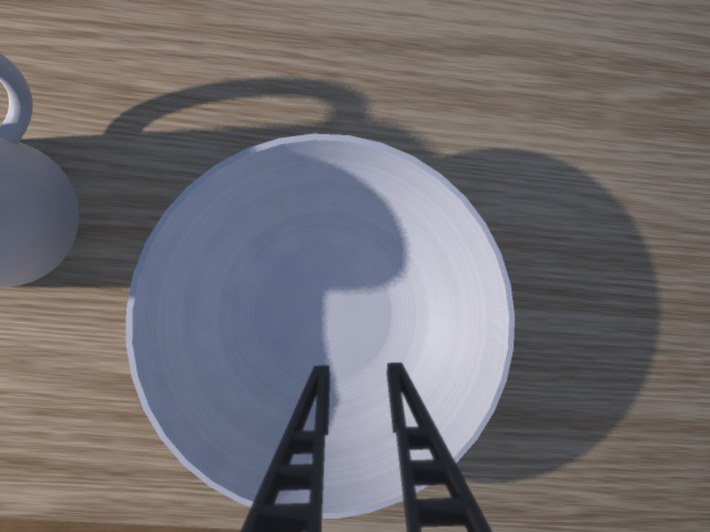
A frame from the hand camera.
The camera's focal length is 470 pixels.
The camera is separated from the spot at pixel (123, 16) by 27.1 cm.
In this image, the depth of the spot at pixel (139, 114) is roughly 27.4 cm.
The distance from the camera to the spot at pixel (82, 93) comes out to 27.1 cm.
